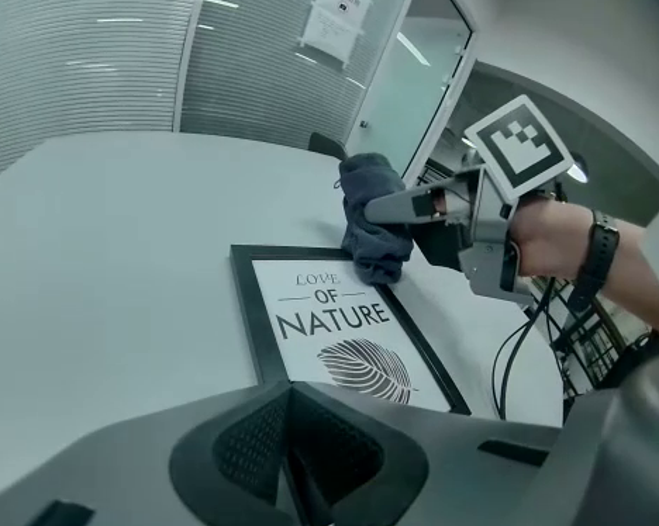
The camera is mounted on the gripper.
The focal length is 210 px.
- please estimate depth for the spot at (428,141)
[meters]
- 2.045 metres
- I want to know how far the spot at (179,281) is from the camera. [meters]
- 0.141 metres
- At what distance from the camera does the spot at (469,311) appear in meters?
- 0.304 metres
- Figure out whether the spot at (449,248) or the spot at (282,144) is nearer the camera.
- The spot at (449,248)
- Depth estimate for the spot at (227,201), please. [meters]
- 0.265 metres
- What distance separates the spot at (320,168) from the camera in meters?
- 0.615 metres
- Report the point-to-point distance between the spot at (449,248) and the spot at (320,168). [meters]
- 0.497 metres
